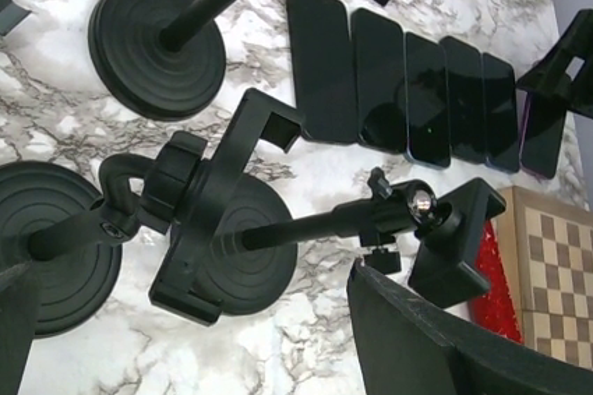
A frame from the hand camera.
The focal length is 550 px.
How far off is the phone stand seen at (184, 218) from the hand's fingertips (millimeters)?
Something like 27 millimeters.
